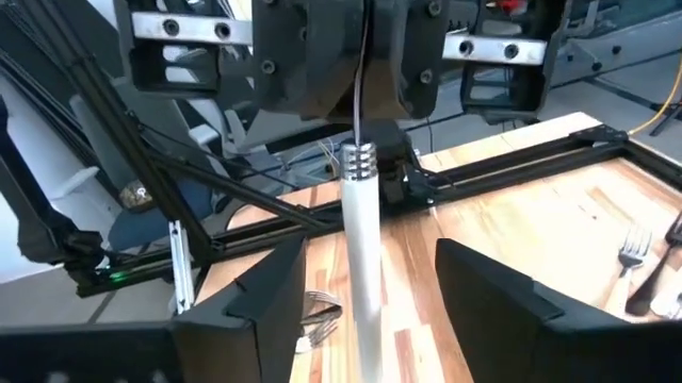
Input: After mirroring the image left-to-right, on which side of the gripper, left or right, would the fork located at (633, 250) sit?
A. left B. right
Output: A
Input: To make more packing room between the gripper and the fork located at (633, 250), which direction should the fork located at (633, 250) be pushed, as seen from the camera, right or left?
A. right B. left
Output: A
